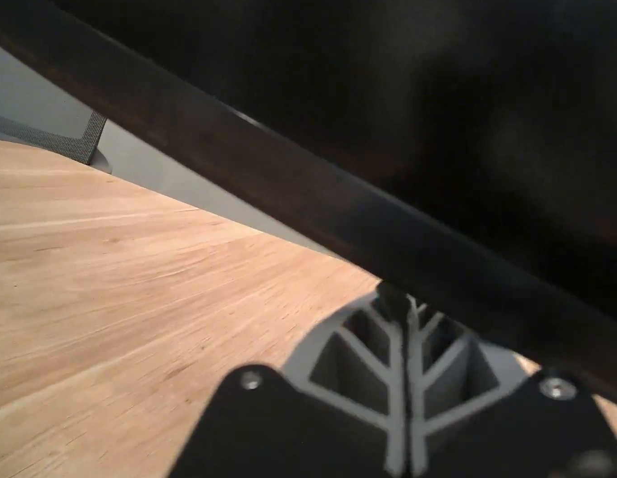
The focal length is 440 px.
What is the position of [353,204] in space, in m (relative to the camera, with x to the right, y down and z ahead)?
(0.007, -0.006, 0.078)

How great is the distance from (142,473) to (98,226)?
32.7cm

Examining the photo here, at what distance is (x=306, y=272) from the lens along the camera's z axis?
523mm

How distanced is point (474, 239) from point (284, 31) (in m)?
0.049

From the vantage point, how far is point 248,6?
0.072m

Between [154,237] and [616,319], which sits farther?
[154,237]

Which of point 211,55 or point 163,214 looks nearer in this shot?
point 211,55

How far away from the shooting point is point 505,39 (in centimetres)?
6.2

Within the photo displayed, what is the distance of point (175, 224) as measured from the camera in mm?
556

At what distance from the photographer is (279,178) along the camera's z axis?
80 mm

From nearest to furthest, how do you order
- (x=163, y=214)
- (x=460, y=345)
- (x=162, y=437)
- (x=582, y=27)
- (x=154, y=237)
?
(x=582, y=27) → (x=460, y=345) → (x=162, y=437) → (x=154, y=237) → (x=163, y=214)

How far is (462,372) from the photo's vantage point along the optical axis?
0.275 ft

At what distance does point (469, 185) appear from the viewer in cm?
7.2

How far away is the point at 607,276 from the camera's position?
0.070 metres

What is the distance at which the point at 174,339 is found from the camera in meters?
0.322

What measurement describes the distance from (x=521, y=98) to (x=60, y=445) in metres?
0.237

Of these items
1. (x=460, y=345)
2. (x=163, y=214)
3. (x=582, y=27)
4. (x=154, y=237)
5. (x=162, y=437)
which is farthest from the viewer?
(x=163, y=214)

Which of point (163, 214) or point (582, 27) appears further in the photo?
point (163, 214)

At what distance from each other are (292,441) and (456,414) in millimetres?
25

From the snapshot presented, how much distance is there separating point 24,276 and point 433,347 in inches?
13.24

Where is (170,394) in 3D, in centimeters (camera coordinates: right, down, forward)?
(-8.0, 8.9, 26.6)

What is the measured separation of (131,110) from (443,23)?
0.059 m

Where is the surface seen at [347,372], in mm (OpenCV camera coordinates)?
(7, 27, 92)
